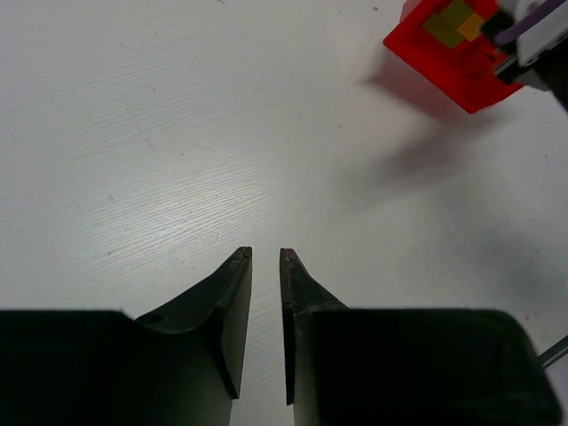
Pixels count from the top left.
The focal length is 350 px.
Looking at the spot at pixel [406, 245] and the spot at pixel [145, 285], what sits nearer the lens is the spot at pixel [145, 285].
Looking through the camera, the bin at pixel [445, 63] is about 391 millimeters away.
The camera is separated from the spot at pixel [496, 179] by 449 millimeters.
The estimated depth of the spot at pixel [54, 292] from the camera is 296 millimeters.
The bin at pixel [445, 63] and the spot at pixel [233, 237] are 307 millimeters apart.
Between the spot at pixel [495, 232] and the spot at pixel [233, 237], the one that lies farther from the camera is the spot at pixel [495, 232].
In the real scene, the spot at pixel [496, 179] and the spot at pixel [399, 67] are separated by 193 millimeters, point to point.
